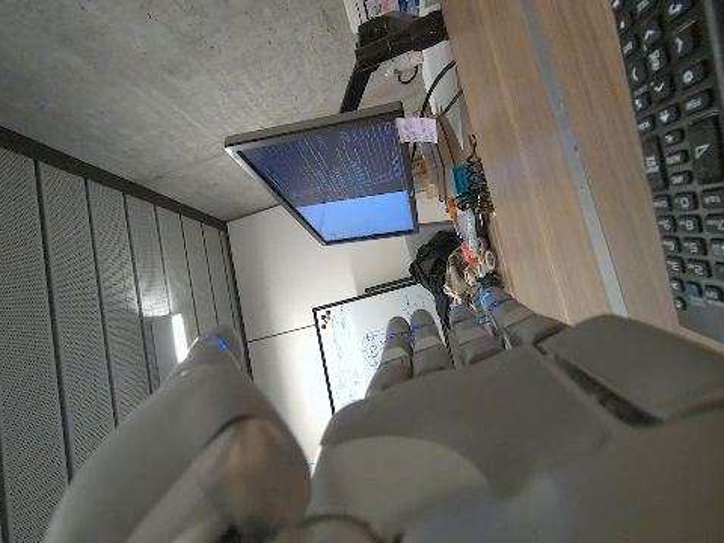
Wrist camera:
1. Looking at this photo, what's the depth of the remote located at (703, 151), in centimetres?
11.9 centimetres
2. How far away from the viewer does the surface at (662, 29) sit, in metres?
0.124 metres
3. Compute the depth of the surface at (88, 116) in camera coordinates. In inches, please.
55.1 inches
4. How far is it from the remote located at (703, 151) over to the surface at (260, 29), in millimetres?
1354 millimetres
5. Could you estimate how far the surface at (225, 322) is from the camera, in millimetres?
2389 millimetres
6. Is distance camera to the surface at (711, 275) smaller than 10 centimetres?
No
